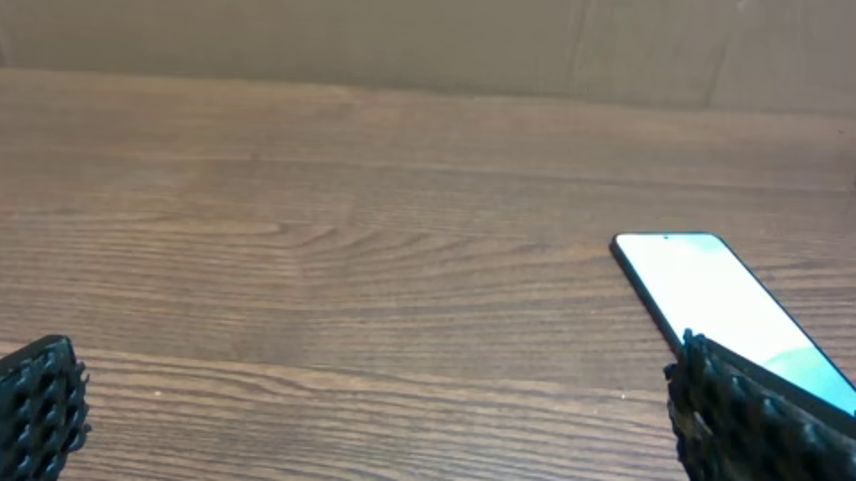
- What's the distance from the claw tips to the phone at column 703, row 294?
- Looks like 32.2 centimetres.
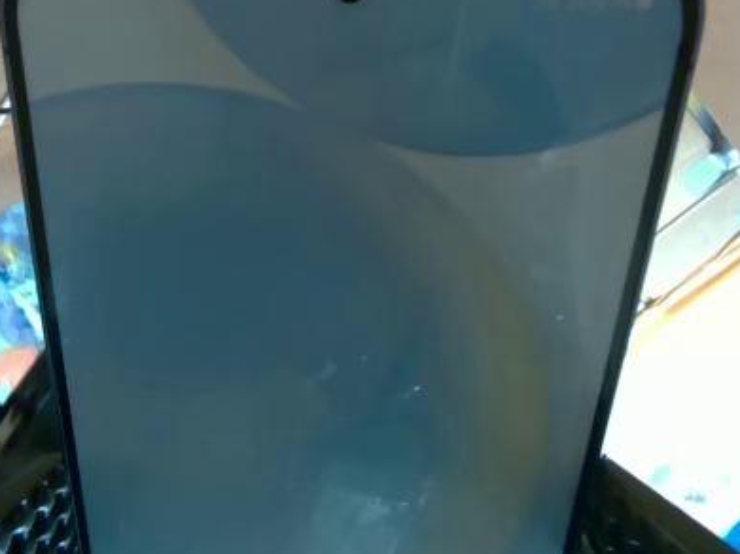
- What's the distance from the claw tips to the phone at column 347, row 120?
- Looks like 5.7 centimetres.
